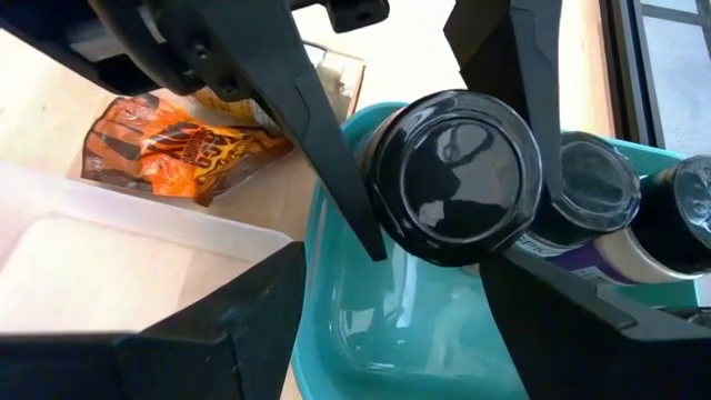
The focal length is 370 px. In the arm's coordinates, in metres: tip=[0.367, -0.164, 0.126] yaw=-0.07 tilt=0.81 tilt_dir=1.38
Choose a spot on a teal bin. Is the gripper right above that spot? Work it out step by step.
Teal bin: at (398, 340)
Going straight down, the gripper lands at: (345, 315)
Gap right in the picture ≈ 0.032 m
Gap up in the picture ≈ -0.014 m
Picture right, in the arm's axes = (cos(yaw), sin(yaw)) = (cos(-0.07), sin(-0.07)) = (0.998, -0.070)
Picture up, in the arm's axes = (-sin(yaw), cos(yaw)) = (0.070, 0.998)
Move = gap right · picture right + gap up · picture up = 0.032 · (0.998, -0.070) + (-0.014) · (0.070, 0.998) = (0.031, -0.016) m
Goal = tip + move = (0.367, -0.164) + (0.031, -0.016) = (0.398, -0.180) m
Length of the move = √(0.031² + (-0.016)²) = 0.035 m
Lined up (within 0.02 m)? 0.035 ≥ 0.02, so no
